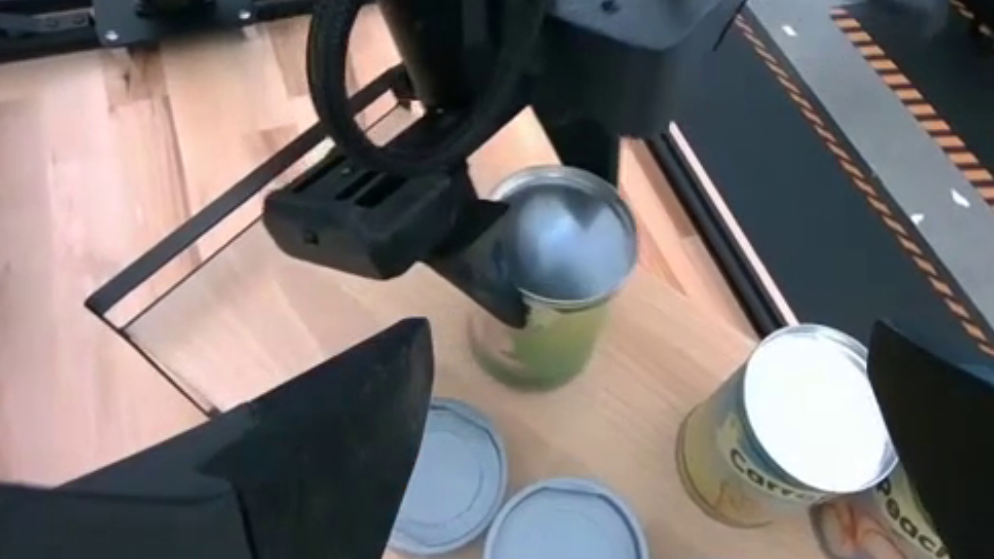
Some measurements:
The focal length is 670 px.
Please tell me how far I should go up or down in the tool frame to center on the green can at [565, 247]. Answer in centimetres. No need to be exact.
You'd move 5 centimetres down.
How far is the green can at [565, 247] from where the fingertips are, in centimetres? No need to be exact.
16 centimetres away.
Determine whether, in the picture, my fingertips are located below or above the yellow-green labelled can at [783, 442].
The fingertips appear above the yellow-green labelled can at [783, 442] in the picture.
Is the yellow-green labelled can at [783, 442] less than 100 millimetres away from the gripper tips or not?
nope
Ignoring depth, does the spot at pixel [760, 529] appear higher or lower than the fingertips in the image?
In the image, the spot at pixel [760, 529] appears lower than the fingertips.
